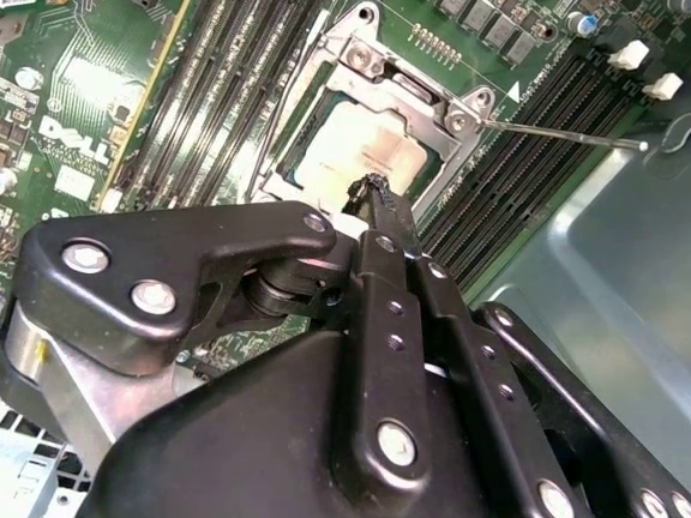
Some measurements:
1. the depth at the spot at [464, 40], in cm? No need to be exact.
17 centimeters
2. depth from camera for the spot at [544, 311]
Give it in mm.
202 millimeters
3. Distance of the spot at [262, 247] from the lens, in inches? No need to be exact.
4 inches
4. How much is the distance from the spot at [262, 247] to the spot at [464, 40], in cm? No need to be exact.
13 centimeters
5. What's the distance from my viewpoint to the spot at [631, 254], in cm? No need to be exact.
18 centimeters
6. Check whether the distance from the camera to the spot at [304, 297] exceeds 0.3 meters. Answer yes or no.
no
